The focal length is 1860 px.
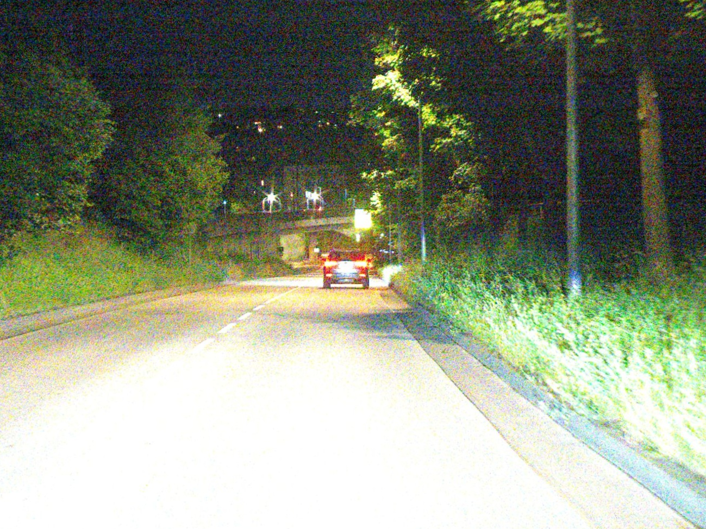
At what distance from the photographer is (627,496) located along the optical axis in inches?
446

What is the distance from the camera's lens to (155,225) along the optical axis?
7389 centimetres

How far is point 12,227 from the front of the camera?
1778 inches

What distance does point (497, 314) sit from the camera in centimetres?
2669

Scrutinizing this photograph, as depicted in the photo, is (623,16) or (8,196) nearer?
(623,16)

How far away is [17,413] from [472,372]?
7177 millimetres

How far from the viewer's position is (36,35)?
4324 cm

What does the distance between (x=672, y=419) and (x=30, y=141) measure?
31.7 m

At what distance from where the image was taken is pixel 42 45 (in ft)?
141

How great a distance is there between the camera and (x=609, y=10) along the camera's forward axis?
2497cm

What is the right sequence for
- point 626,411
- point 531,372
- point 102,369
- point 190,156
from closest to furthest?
point 626,411 < point 531,372 < point 102,369 < point 190,156

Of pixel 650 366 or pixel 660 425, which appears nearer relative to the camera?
pixel 660 425

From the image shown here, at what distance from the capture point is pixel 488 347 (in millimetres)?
24612

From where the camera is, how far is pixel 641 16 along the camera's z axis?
24.6m

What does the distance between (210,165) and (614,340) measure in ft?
195

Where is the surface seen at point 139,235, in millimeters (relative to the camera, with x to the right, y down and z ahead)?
(-8209, -1120, 71555)

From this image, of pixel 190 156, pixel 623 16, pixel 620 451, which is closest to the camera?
pixel 620 451

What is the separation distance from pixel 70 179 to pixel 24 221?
4.47m

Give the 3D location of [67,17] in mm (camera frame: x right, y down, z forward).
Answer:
(-6775, -5850, 44140)

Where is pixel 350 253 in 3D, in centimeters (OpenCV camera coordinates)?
(-8, -43, 7233)

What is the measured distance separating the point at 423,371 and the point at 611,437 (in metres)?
8.99

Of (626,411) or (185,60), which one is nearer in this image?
(626,411)

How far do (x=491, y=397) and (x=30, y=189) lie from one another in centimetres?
2363
